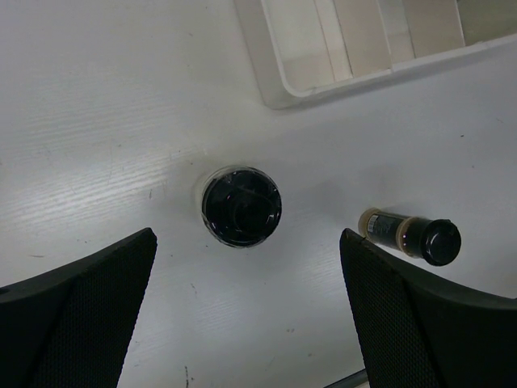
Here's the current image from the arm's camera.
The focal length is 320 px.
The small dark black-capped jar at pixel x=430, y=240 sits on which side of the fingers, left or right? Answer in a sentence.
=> The small dark black-capped jar at pixel x=430, y=240 lies to the gripper's right.
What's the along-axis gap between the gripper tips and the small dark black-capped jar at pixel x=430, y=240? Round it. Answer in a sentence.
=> The along-axis distance from the fingertips to the small dark black-capped jar at pixel x=430, y=240 works out to 6 centimetres.
